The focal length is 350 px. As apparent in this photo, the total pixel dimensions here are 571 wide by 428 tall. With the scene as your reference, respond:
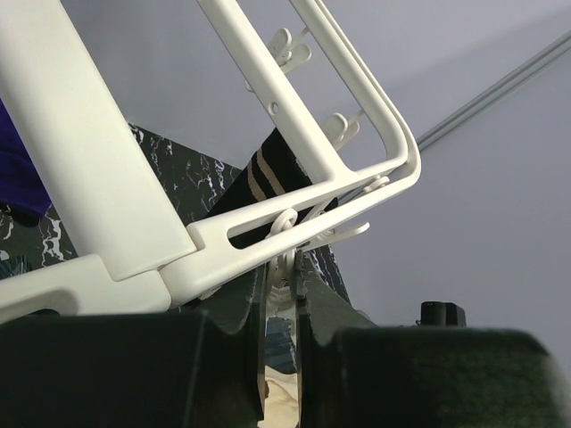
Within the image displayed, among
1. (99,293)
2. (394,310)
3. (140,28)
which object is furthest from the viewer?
(394,310)

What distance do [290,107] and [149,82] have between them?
1.887 feet

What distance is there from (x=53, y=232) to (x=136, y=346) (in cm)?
54.2

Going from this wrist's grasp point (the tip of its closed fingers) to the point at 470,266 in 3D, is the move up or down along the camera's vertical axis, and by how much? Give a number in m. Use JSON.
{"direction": "down", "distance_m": 0.098}

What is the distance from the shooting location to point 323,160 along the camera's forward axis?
15.1 cm

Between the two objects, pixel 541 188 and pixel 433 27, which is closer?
pixel 433 27

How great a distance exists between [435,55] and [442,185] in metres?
0.332

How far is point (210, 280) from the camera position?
3.81 inches

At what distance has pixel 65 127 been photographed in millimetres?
97

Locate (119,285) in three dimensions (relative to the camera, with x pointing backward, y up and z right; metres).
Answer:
(-0.086, -0.017, -0.042)

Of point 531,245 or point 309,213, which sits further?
point 531,245

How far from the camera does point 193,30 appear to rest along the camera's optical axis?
575 millimetres

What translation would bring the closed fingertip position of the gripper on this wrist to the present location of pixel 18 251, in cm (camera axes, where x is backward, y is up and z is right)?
(-28.5, -2.4, -33.7)

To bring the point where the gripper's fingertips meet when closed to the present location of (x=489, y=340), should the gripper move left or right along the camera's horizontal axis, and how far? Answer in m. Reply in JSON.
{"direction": "right", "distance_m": 0.021}

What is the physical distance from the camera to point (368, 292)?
38.84 inches

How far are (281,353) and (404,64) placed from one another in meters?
0.648

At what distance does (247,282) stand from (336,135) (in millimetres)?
148

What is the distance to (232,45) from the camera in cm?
17.7

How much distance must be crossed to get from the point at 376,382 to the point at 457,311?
0.627 meters

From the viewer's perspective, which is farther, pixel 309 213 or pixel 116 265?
pixel 309 213

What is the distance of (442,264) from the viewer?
0.872 m

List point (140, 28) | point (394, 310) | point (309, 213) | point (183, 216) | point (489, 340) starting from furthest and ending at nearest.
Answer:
1. point (394, 310)
2. point (183, 216)
3. point (140, 28)
4. point (309, 213)
5. point (489, 340)

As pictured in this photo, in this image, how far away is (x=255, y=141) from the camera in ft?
2.729

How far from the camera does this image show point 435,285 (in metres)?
0.871

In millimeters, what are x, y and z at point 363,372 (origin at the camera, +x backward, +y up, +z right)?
(-32, -14, 7)

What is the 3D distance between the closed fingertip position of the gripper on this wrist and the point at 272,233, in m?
0.030

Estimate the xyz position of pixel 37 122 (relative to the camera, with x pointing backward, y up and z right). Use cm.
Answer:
(-9.5, 2.6, -6.9)
